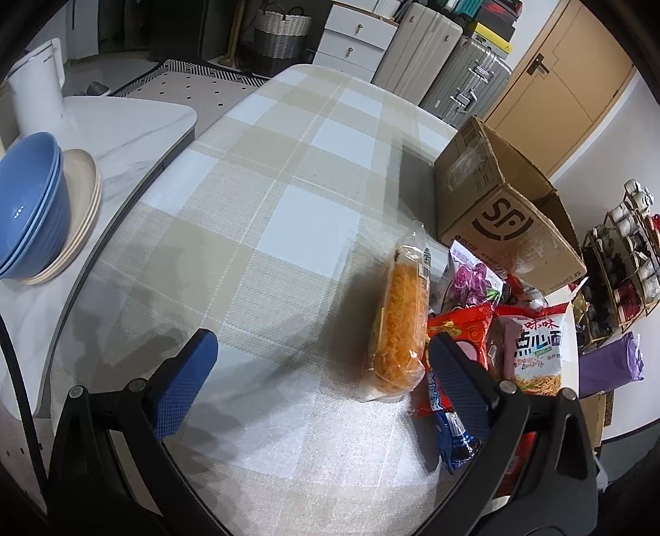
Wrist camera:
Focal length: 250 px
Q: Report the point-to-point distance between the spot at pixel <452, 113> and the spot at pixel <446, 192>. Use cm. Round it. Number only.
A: 126
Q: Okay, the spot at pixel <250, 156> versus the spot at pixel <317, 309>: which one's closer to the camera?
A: spot at pixel <317, 309>
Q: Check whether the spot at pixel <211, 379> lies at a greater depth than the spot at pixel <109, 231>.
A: nope
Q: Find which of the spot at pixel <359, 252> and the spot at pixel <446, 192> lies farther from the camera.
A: spot at pixel <446, 192>
